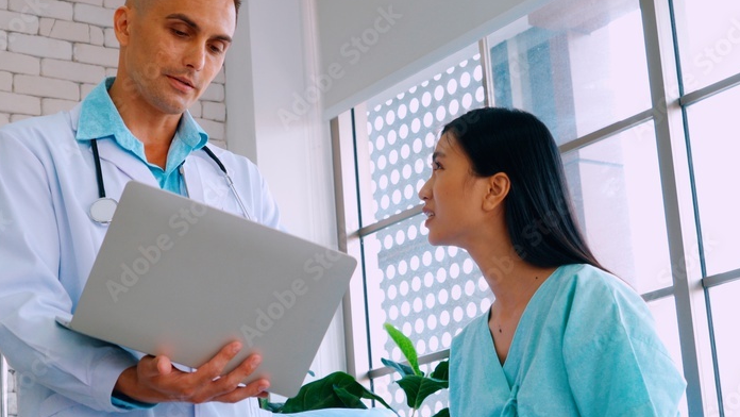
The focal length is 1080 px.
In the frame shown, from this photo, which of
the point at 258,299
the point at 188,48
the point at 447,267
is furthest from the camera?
the point at 447,267

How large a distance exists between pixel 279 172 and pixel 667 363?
3727mm

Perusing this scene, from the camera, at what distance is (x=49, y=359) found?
4.83 ft

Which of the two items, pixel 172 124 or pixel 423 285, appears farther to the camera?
pixel 423 285

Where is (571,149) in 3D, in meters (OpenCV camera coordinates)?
(0.79, -0.23, 4.21)

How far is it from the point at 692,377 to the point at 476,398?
197 cm

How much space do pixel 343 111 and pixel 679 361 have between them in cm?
226

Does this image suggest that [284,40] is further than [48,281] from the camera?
Yes

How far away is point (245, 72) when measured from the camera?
17.4 feet

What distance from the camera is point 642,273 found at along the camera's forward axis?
12.8 ft

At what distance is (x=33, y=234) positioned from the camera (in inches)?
62.3

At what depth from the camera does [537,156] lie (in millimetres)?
1933

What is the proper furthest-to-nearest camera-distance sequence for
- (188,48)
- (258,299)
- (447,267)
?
(447,267)
(188,48)
(258,299)

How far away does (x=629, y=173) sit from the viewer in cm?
399

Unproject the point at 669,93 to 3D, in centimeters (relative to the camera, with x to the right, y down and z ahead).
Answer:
(105, -41, 380)

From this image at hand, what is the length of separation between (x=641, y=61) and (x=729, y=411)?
4.28 ft

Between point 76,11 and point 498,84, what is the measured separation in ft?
6.51

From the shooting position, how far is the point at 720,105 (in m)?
3.72

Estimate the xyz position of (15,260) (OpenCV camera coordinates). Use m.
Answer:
(-0.50, 0.07, 1.54)

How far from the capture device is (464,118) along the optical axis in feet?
6.78

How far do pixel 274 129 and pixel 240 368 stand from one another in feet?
12.6

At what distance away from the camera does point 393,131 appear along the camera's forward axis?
5314 millimetres
